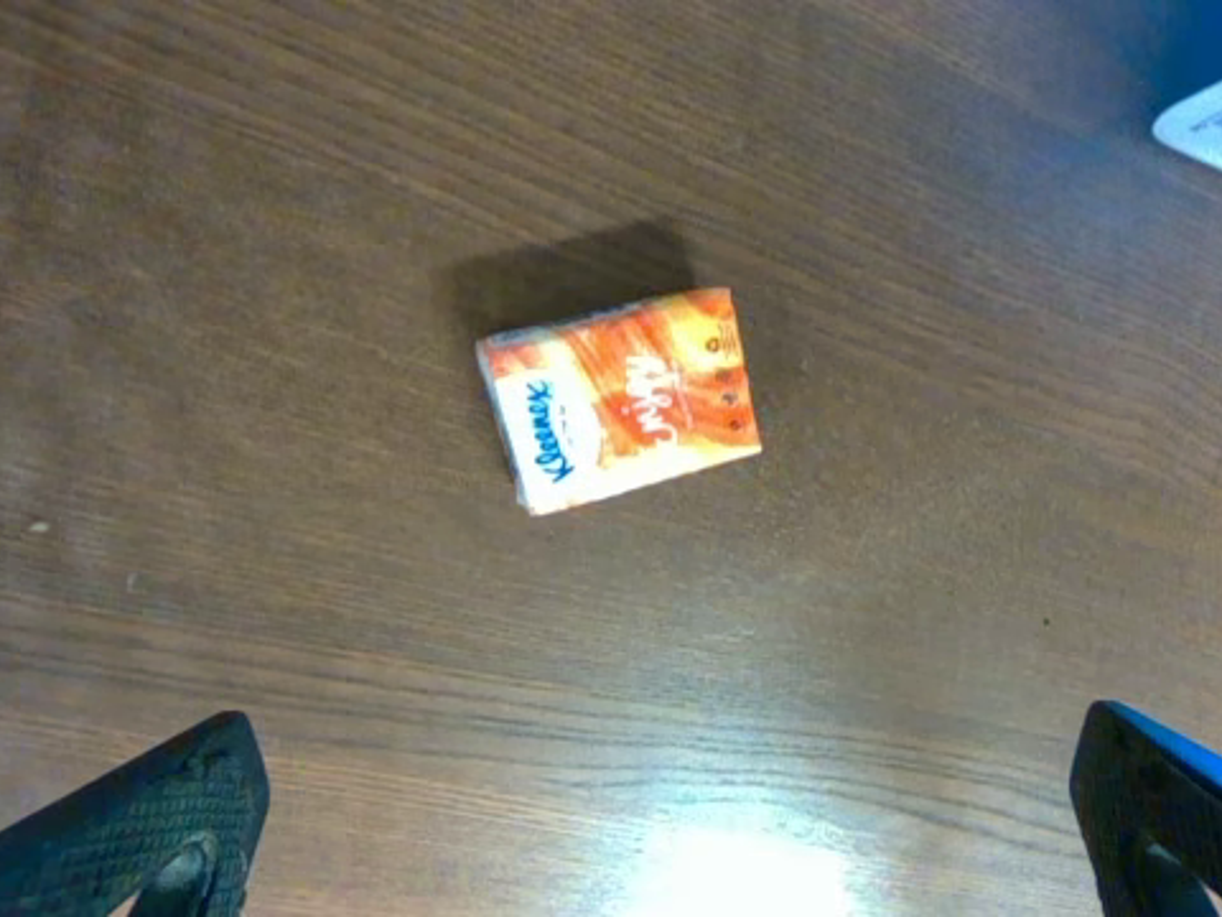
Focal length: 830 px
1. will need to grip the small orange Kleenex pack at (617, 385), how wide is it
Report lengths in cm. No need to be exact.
I'd estimate 5 cm.
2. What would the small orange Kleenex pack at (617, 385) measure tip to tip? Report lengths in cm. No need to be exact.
Probably 7 cm.
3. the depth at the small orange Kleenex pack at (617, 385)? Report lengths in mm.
Estimated at 240 mm.
